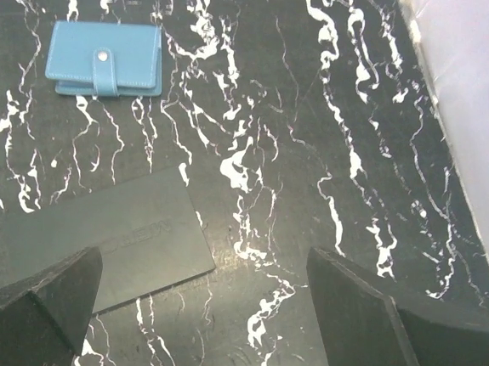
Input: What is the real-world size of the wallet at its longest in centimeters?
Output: 10.9 cm, roughly.
